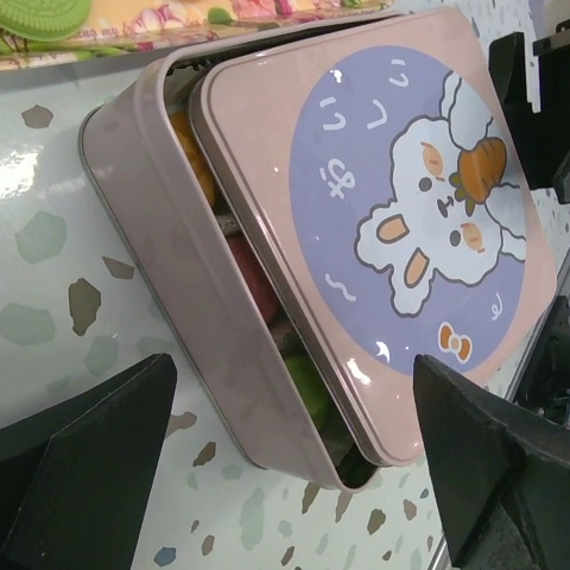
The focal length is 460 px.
> Quick one: fingertip distance to the tin lid?
Options: 376 mm | 195 mm | 726 mm | 101 mm
101 mm
> how much do we shift the wrist sideways to center the fingers on the floral tray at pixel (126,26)
Options: 67 mm to the left | 67 mm to the right
67 mm to the left
> Where along the depth axis is the floral tray, counting from the camera?
Options: 55 mm | 183 mm | 123 mm | 83 mm
183 mm
